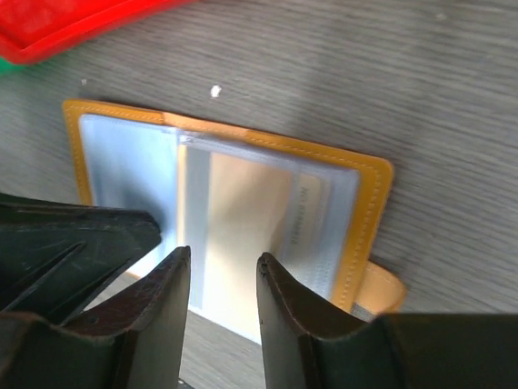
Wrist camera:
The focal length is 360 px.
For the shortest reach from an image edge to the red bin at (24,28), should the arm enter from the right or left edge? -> left
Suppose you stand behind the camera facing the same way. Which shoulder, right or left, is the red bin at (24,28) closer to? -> left
